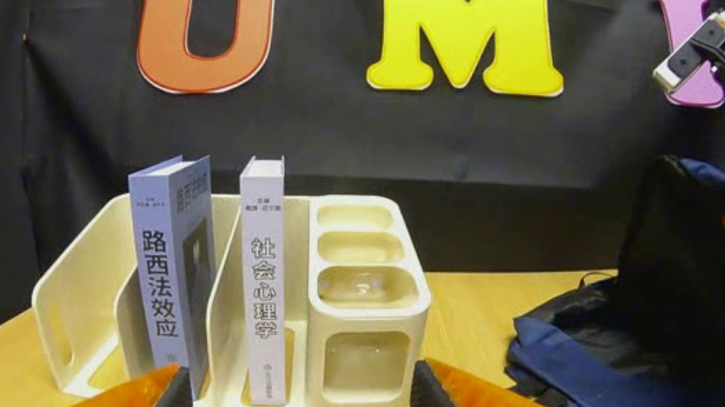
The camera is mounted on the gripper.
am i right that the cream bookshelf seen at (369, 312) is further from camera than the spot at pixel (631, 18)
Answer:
no
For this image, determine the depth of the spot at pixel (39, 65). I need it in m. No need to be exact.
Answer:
The range from the camera to the spot at pixel (39, 65) is 0.67 metres.
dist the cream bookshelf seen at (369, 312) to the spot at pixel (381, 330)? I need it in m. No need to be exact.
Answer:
The distance separating the cream bookshelf seen at (369, 312) and the spot at pixel (381, 330) is roughly 0.02 metres.
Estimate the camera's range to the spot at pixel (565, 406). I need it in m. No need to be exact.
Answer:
From where the picture was taken, the spot at pixel (565, 406) is about 0.34 metres away.
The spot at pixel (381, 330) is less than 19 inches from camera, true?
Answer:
yes
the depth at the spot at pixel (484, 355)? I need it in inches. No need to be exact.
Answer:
The estimated depth of the spot at pixel (484, 355) from the camera is 18 inches.
